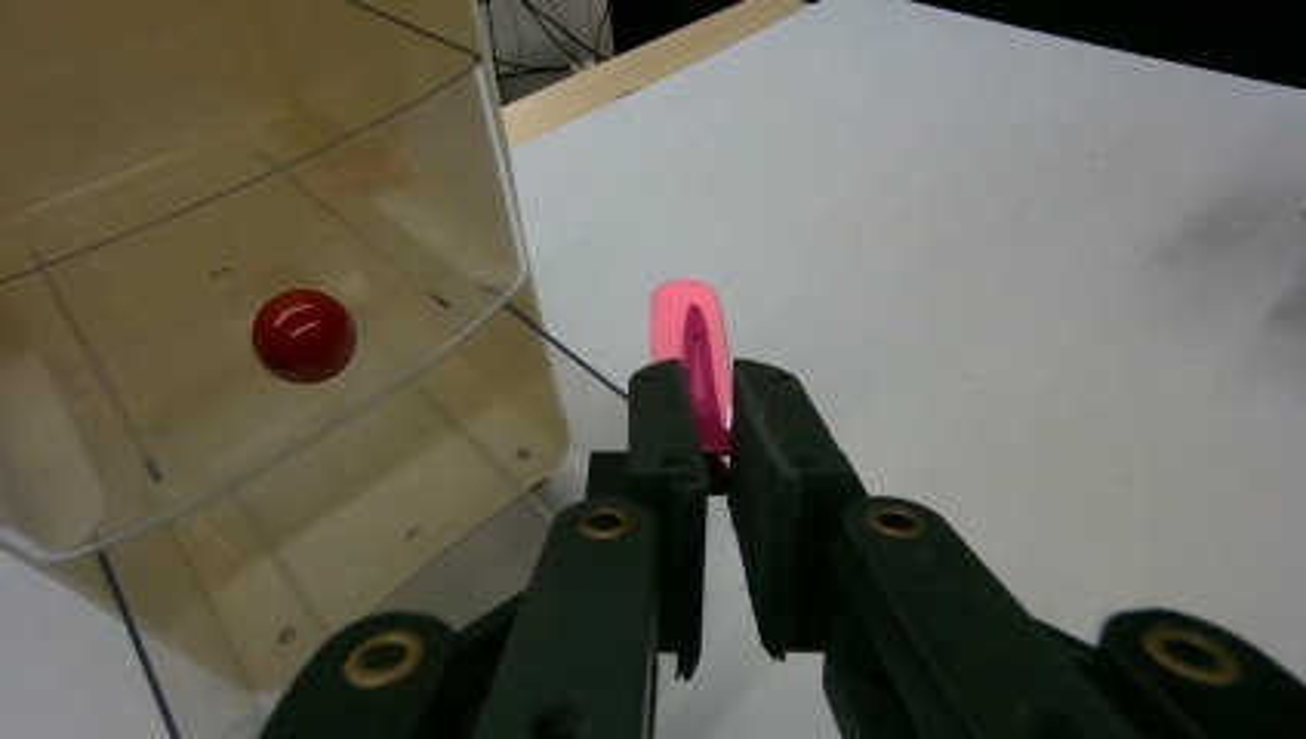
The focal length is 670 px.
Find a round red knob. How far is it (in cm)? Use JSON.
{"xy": [306, 337], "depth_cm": 11.8}
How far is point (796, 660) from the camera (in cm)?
20.9
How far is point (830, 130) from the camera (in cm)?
44.1
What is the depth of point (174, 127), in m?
0.242
